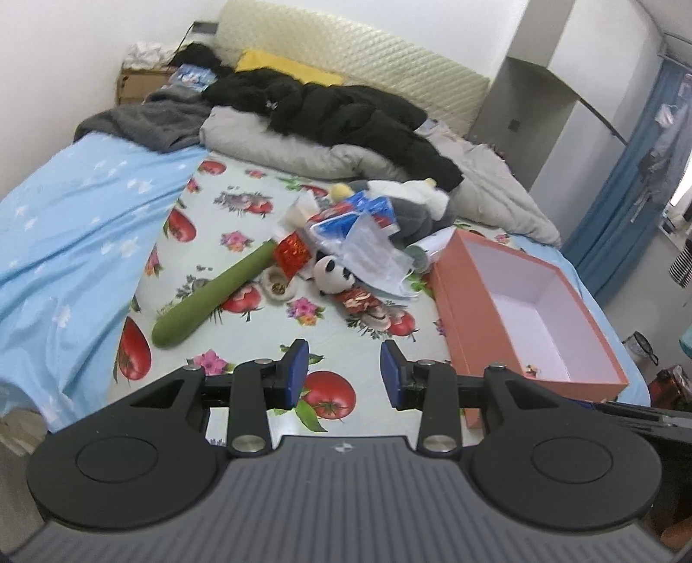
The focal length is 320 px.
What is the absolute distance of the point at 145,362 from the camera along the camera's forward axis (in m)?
0.307

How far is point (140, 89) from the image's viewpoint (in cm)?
134.4

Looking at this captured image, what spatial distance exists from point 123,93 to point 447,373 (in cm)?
209.2

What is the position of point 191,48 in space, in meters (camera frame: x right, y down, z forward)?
(-0.920, -1.335, 1.433)

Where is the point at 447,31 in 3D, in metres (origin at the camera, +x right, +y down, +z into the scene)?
(0.691, -1.623, 1.665)

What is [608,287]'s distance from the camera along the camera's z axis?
1.939 m

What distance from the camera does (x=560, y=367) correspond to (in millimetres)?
547

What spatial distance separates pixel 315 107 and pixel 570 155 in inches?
77.84

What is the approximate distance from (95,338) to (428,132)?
53.45 inches

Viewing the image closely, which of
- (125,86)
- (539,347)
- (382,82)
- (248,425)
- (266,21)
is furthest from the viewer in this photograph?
(382,82)

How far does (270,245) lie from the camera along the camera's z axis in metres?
0.524

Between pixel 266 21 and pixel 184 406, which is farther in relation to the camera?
pixel 266 21

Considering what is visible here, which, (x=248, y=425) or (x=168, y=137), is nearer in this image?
(x=248, y=425)

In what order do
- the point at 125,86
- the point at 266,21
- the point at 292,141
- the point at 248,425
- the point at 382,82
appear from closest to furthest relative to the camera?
the point at 248,425 → the point at 292,141 → the point at 125,86 → the point at 266,21 → the point at 382,82

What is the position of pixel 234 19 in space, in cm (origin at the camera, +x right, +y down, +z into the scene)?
(-69.0, -157.1, 147.2)

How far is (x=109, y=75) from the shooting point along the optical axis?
3.842 ft

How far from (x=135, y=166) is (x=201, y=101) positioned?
1.621ft

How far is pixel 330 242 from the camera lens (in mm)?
497

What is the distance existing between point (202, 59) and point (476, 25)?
1.819 meters

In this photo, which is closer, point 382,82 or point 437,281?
point 437,281

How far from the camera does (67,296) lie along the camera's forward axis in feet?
1.033

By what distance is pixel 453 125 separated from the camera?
2.040 metres

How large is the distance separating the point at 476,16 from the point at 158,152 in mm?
2202
